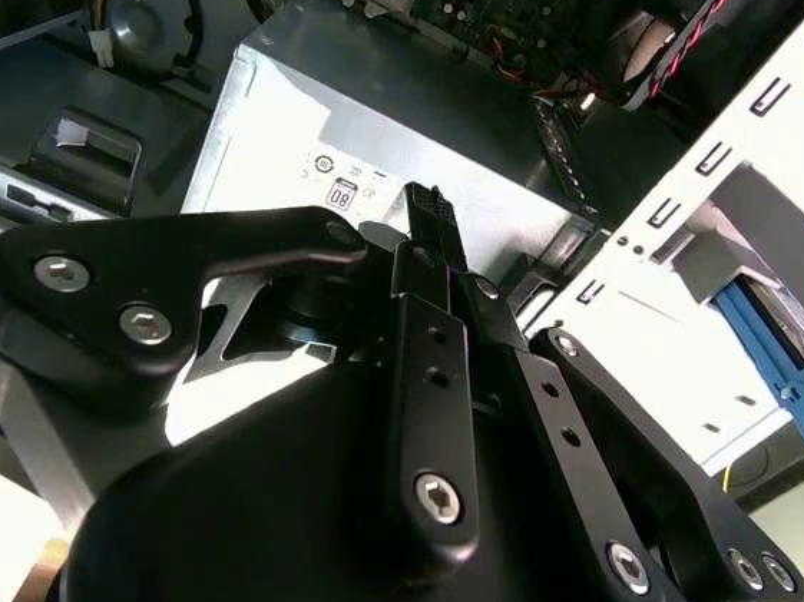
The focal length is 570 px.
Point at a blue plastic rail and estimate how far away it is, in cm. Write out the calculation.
Position in the image: (767, 344)
Opposite edges: (766, 383), (803, 357)
Span in pixels = √((803 - 766)² + (383 - 357)²) = 45 px
Actual span ≈ 2.3 cm
Depth = focal length · actual span / span in pixels = 570 · 2.3 / 45 = 29.1 cm
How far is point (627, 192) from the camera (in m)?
0.217
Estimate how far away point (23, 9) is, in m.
0.258
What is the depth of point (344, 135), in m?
0.194
